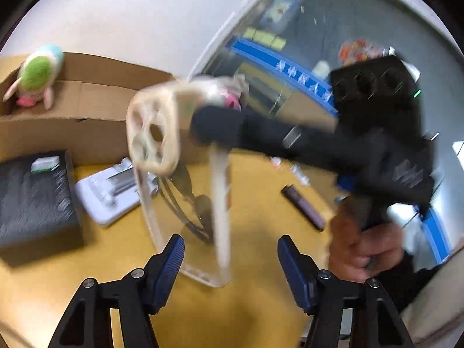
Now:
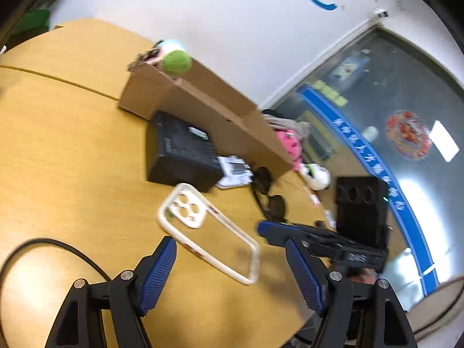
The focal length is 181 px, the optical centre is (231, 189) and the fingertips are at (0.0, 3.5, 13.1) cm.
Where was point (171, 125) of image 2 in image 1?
[4, 183]
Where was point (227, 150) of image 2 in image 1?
[110, 156]
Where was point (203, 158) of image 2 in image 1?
[41, 215]
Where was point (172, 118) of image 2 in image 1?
[12, 165]
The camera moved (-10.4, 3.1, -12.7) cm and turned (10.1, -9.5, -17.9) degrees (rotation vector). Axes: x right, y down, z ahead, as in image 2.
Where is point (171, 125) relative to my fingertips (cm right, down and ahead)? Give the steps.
Match in image 1: (4, 183)
Lens distortion: too large to triangulate
Depth by eye ≈ 23.5 cm
Right of the camera ≈ -8.5 cm
Down from the camera ≈ -9.1 cm
From the fingertips = (right, down, depth) - fingertips = (-8.5, -9.1, 23.5) - (0.0, 3.5, 13.1) = (-8.5, -12.6, 10.4) cm
Is that point where the fingertips would close? no
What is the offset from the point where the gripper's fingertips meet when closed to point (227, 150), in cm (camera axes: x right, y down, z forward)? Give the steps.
Match in image 1: (110, 156)
Lens distortion: too large to triangulate
Depth by eye ≈ 36.0 cm
Right of the camera = (x - centre x) × depth / focal length = (227 - 231) × 36.0 / 181 = -0.8 cm
Down from the camera = (y - centre y) × depth / focal length = (150 - 189) × 36.0 / 181 = -7.8 cm
From the fingertips = (right, down, depth) - fingertips = (-0.8, -7.8, 36.0) - (0.0, 3.5, 13.1) = (-0.8, -11.3, 22.9) cm
Is that point where the fingertips would close? no
